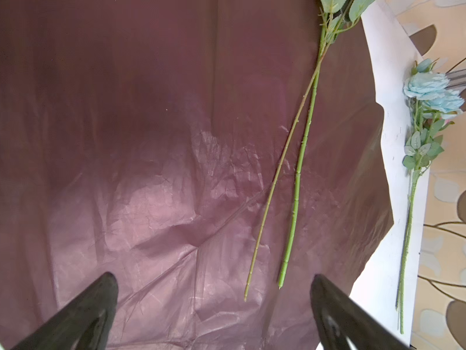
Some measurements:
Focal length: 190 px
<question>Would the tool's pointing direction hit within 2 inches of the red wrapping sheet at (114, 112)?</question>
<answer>no</answer>
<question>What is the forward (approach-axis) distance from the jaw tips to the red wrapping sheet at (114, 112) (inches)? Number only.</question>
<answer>4.0</answer>
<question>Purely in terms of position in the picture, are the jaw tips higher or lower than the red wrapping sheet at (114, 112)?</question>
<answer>lower</answer>
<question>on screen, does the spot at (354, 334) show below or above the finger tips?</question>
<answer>below</answer>
